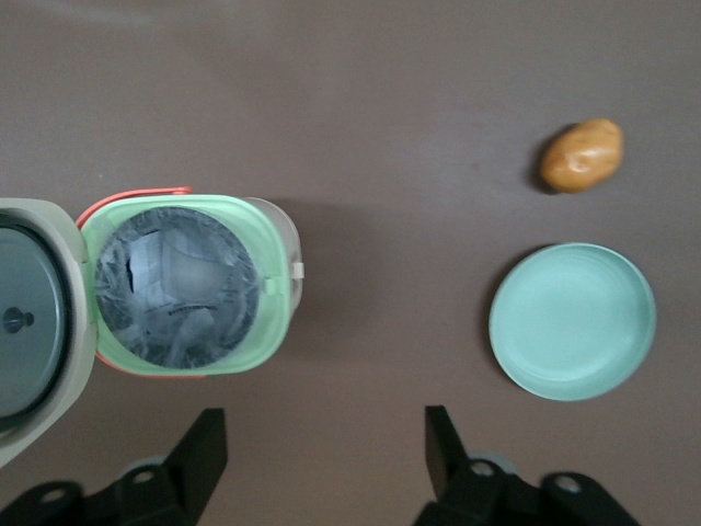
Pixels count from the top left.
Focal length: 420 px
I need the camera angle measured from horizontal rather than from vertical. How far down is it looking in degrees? 81
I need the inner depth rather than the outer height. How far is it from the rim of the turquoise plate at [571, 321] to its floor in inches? 0.6
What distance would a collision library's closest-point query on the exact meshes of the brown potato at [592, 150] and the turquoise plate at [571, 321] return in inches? 2.5
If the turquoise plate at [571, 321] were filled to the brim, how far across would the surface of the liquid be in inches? 7.4
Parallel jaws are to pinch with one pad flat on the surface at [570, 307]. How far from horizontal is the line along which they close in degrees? 89
